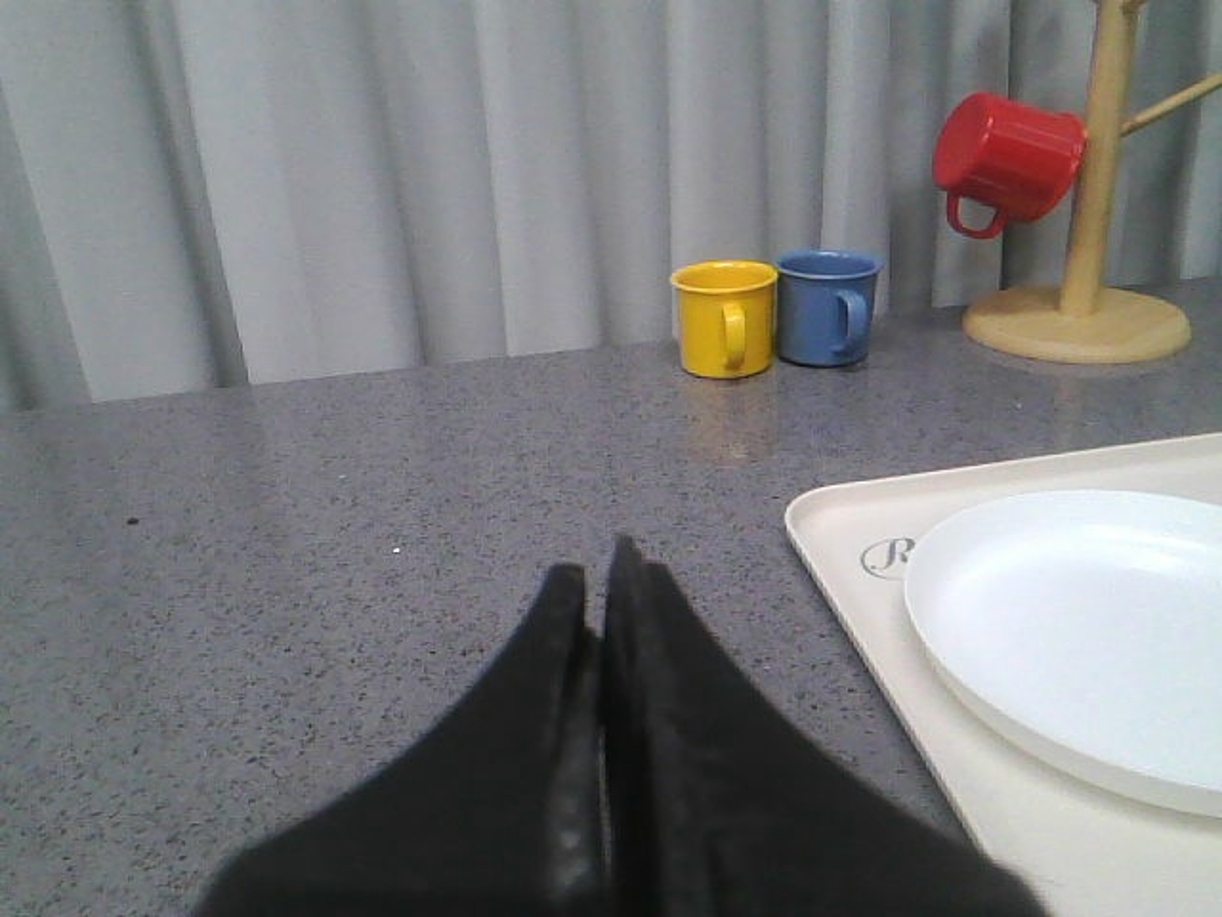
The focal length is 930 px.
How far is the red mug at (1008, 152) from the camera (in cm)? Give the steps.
True size ≈ 9.2 cm
Edge pixels: (988, 237), (1021, 103)
Size in pixels = √((1021 - 988)² + (237 - 103)²) = 138 px
Distance = focal length · true size / size in pixels = 930 · 9.2 / 138 = 62.0 cm
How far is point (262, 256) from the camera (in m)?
0.689
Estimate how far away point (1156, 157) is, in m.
0.764
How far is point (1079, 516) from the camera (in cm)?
43.9
